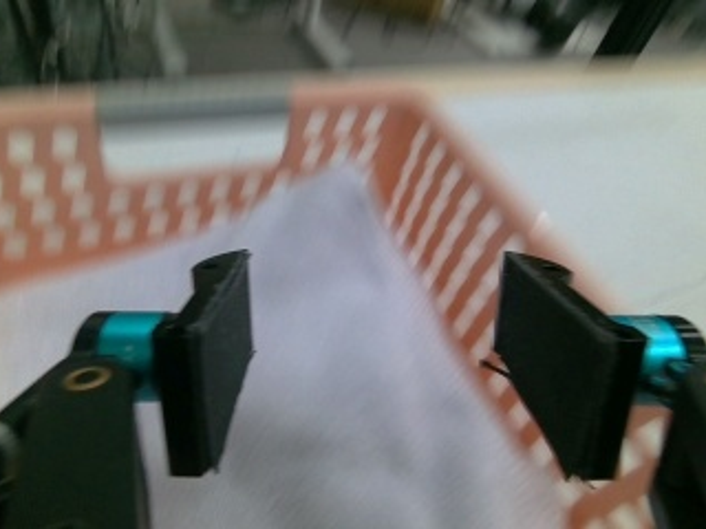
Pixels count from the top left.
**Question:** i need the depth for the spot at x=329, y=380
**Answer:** about 21.1 cm

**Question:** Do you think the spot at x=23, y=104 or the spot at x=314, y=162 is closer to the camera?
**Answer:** the spot at x=23, y=104

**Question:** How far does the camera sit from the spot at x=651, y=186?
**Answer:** about 37.9 cm

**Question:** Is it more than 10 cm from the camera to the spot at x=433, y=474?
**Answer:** yes

